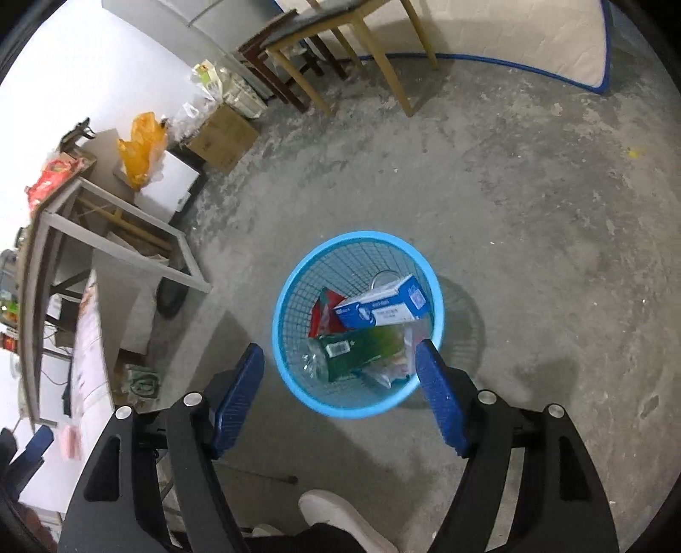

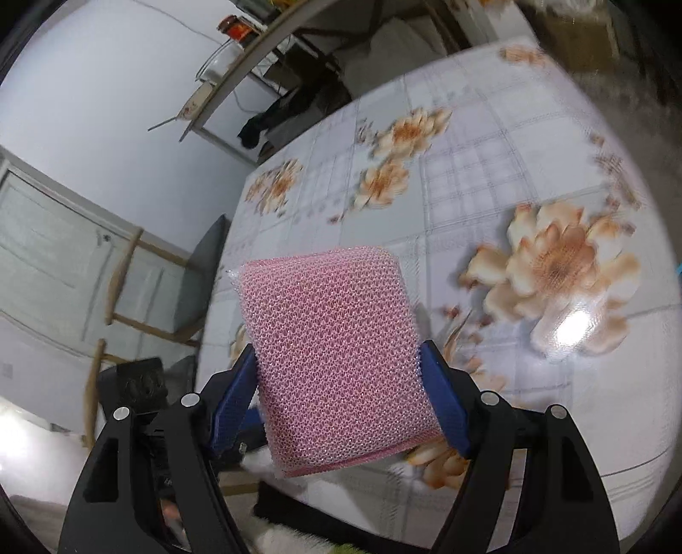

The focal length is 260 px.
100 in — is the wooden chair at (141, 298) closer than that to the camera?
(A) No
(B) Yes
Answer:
(B)
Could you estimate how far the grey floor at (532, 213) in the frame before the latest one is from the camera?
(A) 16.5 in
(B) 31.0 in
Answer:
(A)
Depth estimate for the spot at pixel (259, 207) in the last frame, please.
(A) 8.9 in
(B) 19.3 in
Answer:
(B)
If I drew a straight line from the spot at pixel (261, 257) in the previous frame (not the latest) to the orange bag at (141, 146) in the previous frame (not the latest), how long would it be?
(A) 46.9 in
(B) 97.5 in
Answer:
(A)
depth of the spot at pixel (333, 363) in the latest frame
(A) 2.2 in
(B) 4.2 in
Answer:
(B)
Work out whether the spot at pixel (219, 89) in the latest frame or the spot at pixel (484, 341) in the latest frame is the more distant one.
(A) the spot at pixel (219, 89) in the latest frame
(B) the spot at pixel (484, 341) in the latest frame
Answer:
(A)
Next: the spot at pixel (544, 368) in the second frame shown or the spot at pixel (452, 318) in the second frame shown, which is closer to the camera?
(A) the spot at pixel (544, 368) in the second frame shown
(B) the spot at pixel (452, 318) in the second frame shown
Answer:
(A)
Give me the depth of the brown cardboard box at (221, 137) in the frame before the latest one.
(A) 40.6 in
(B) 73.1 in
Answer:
(A)
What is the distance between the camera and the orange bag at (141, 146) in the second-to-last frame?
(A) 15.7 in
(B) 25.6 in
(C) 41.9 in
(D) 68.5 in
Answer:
(C)
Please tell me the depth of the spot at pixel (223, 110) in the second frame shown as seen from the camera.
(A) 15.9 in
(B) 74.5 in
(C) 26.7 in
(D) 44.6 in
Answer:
(D)
